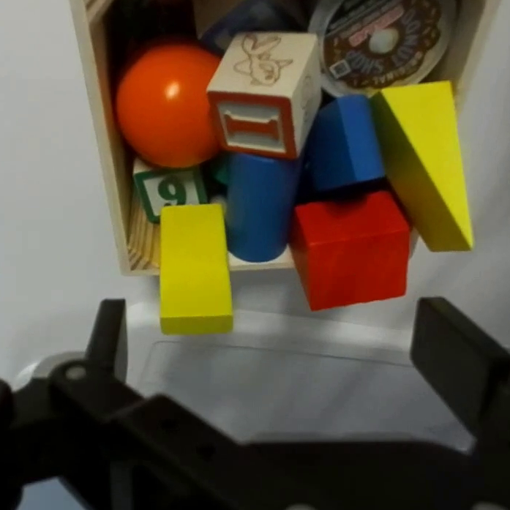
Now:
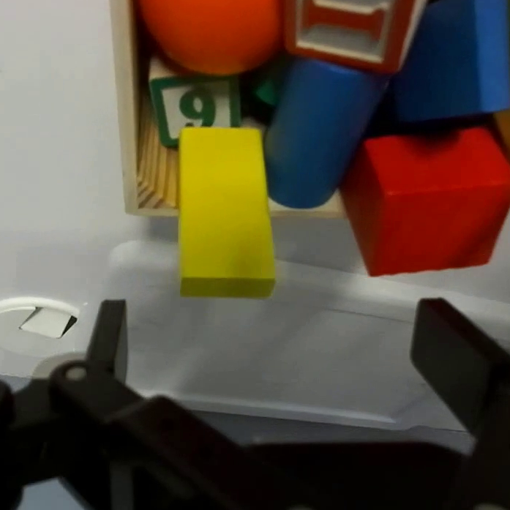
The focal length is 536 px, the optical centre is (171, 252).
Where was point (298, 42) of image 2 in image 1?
[229, 143]
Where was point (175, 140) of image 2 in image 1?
[158, 217]
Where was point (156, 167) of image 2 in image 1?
[143, 238]
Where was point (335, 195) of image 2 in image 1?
[286, 250]
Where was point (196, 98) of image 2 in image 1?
[170, 184]
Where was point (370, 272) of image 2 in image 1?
[313, 308]
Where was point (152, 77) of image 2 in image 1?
[135, 172]
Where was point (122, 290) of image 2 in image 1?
[136, 348]
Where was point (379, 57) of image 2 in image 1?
[283, 149]
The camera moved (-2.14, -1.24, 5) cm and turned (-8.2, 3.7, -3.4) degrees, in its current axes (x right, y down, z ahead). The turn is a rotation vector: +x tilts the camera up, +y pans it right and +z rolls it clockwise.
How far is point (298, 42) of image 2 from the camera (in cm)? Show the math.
In image 1: (229, 143)
Lens distortion: small
With the camera's turn undone = (229, 143) rotated by (8.2, -3.7, 3.4) degrees = (205, 64)
Shift in x = 205 - 298 = -93 px
Pixels from centre = 205 - 171 = 34 px
Depth = (focal length * move right - pixels from centre * move ahead) / shift = (536 * (-2.14) - 34 * 5) / (-93) = (-1147.04 - 170) / (-93) = -1317.04 / (-93) = 14.2 cm
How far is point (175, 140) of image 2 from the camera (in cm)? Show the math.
In image 1: (158, 217)
Lens distortion: small
With the camera's turn undone = (158, 217) rotated by (8.2, -3.7, 3.4) degrees = (127, 137)
Shift in x = 127 - 175 = -48 px
Pixels from centre = 127 - 171 = -44 px
Depth = (focal length * move right - pixels from centre * move ahead) / shift = (536 * (-2.14) - (-44) * 5) / (-48) = (-1147.04 - (-220)) / (-48) = -927.04 / (-48) = 19.3 cm
